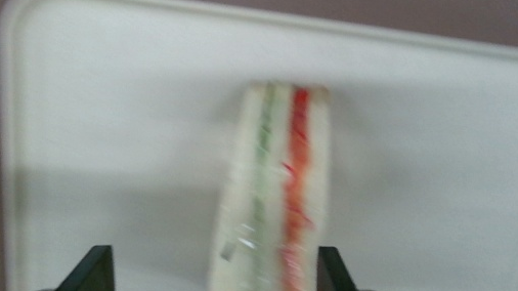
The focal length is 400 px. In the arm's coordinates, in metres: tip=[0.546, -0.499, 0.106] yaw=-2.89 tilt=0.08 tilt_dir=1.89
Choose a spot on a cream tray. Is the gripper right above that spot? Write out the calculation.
Cream tray: at (102, 124)
Spot straight below the gripper: (224, 196)
Gap right in the image ≈ -0.079 m
Gap up in the image ≈ 0.033 m
Image right, in the arm's axes = (cos(yaw), sin(yaw)) = (cos(-2.89), sin(-2.89)) = (-0.969, -0.249)
Image up, in the arm's axes = (-sin(yaw), cos(yaw)) = (0.249, -0.969)
Move = gap right × image right + gap up × image up = -0.079 × (-0.969, -0.249) + 0.033 × (0.249, -0.969) = (0.085, -0.012) m
Goal = tip + move = (0.546, -0.499) + (0.085, -0.012) = (0.631, -0.511) m
Distance to move = √(0.085² + (-0.012)²) = 0.086 m
Lined up (within 0.02 m)? 0.086 ≥ 0.02, so no
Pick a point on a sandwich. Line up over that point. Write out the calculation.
Sandwich: at (274, 216)
Spot straight below the gripper: (224, 196)
Gap right in the image ≈ 0.027 m
Gap up in the image ≈ -0.005 m
Image right, in the arm's axes = (cos(yaw), sin(yaw)) = (cos(-2.89), sin(-2.89)) = (-0.969, -0.249)
Image up, in the arm's axes = (-sin(yaw), cos(yaw)) = (0.249, -0.969)
Move = gap right × image right + gap up × image up = 0.027 × (-0.969, -0.249) + (-0.005) × (0.249, -0.969) = (-0.027, -0.002) m
Goal = tip + move = (0.546, -0.499) + (-0.027, -0.002) = (0.519, -0.501) m
Distance to move = √((-0.027)² + (-0.002)²) = 0.027 m
Lined up before moving (within 0.02 m)? 0.027 ≥ 0.02, so no
